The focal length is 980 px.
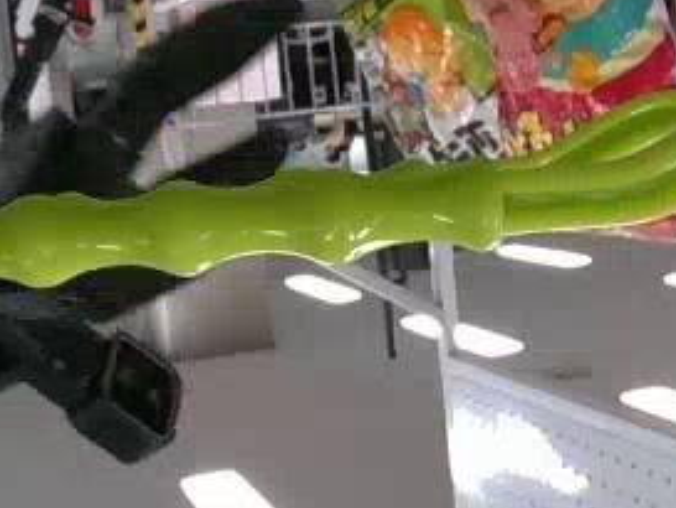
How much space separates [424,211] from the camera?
6.06 inches

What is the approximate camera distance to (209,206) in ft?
0.50

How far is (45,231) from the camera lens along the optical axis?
0.15 meters

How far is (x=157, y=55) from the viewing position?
30.3cm

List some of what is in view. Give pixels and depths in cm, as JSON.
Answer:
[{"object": "basket handle", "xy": [206, 224], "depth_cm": 15.1}]
